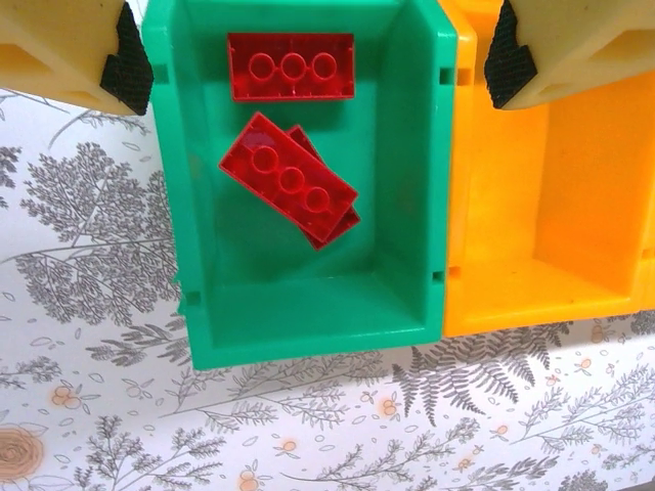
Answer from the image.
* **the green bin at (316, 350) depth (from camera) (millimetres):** 187
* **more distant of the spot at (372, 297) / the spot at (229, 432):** spot at (229, 432)
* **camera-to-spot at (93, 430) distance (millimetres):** 258
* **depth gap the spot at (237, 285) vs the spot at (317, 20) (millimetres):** 56
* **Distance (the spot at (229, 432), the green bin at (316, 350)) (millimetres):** 138
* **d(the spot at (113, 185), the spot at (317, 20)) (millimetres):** 141
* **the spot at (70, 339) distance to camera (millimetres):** 240
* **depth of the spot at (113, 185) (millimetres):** 223
